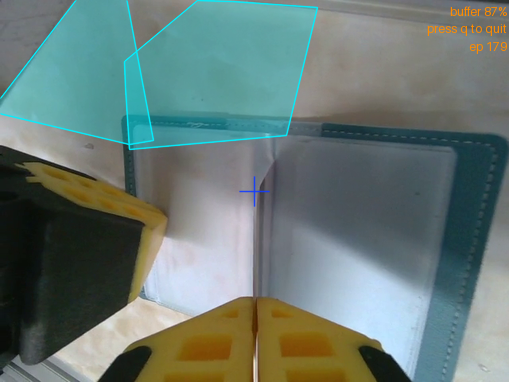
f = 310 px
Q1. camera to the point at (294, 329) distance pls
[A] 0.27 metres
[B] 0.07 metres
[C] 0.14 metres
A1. B

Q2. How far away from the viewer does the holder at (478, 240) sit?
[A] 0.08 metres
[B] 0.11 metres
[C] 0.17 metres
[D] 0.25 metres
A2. B

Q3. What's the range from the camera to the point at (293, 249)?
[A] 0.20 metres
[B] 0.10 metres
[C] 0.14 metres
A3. C

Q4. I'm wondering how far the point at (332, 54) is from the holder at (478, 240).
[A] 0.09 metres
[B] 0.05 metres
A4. A

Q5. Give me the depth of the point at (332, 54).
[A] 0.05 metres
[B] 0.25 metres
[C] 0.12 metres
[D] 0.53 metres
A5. C

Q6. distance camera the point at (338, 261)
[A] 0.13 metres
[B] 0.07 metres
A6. A

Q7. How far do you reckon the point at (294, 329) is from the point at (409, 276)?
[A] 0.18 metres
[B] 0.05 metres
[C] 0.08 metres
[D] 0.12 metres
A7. C

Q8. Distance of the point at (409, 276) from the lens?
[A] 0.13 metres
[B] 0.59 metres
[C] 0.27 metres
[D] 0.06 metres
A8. A

